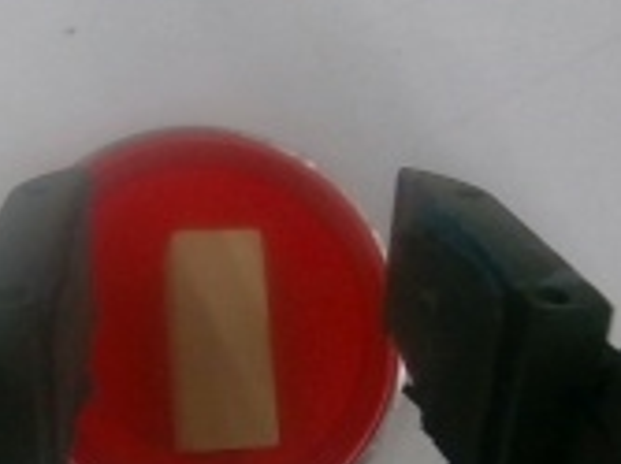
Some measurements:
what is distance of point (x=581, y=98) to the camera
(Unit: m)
Around 0.21 m
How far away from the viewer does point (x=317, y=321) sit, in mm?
Around 160 mm
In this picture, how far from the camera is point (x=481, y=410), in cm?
Around 8 cm
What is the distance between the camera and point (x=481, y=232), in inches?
Around 4 in
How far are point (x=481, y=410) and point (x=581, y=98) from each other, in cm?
Around 14 cm
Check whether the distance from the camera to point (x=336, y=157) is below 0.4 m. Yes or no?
Yes
